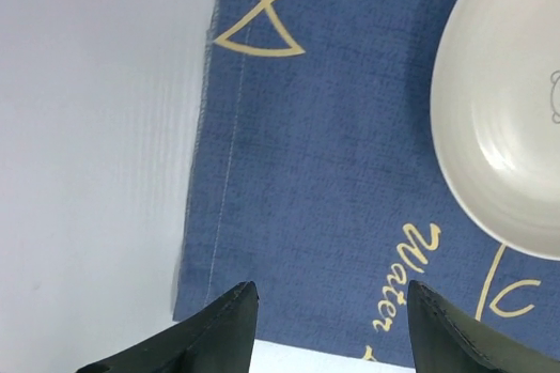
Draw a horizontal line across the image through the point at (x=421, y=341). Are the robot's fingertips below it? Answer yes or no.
No.
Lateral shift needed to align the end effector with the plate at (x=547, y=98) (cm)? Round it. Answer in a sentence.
Lining my fingers up with the plate at (x=547, y=98) takes a sideways move of 13 cm right.
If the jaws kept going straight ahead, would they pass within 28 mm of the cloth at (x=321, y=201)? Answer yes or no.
no
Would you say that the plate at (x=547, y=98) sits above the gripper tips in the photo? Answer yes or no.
Yes.
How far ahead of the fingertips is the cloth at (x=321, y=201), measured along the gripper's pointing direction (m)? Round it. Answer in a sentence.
The cloth at (x=321, y=201) lies ahead of the gripper tips, along the gripper axis, by 0.11 m.
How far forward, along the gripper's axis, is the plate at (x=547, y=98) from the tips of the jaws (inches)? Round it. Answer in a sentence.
Ignoring sideways offset, the plate at (x=547, y=98) is ahead of the fingertips along the approach axis by 5 in.
